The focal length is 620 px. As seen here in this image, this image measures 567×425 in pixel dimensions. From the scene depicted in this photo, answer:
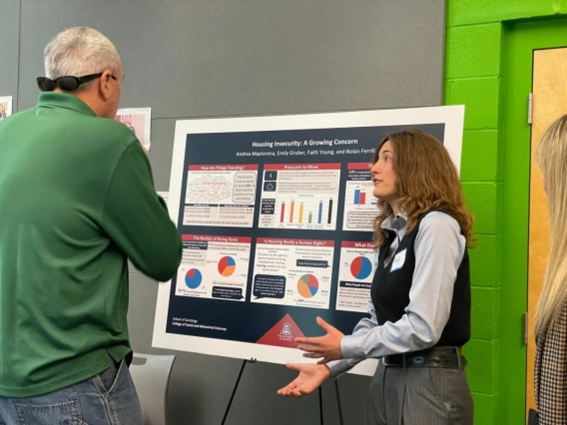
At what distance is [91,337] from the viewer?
4.80 ft

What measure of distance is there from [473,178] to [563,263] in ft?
4.55

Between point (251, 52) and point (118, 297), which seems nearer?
point (118, 297)

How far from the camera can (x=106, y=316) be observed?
58.4 inches

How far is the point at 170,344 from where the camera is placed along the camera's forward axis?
250cm

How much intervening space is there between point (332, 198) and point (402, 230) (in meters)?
0.45

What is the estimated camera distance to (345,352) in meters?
1.85

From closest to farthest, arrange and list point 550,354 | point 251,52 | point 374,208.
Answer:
1. point 550,354
2. point 374,208
3. point 251,52

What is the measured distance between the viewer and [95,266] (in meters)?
1.49

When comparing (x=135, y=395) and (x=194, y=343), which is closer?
(x=135, y=395)

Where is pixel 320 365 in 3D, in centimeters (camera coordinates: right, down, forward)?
(12, 49, 200)

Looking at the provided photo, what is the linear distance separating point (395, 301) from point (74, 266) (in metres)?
0.91

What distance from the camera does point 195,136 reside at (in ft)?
8.70

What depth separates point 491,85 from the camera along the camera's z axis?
2557 mm

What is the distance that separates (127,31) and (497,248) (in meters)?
2.31

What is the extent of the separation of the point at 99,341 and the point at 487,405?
1.71 metres

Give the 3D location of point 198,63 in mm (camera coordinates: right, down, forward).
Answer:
(-449, -790, 3287)

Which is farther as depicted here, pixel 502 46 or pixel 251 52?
pixel 251 52

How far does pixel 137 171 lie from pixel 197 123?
119 cm

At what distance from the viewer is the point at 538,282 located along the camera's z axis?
8.25 feet

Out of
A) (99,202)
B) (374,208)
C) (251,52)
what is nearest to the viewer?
(99,202)

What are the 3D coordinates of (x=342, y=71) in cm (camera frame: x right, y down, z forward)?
(28, -66, 292)

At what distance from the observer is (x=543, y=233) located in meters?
2.51
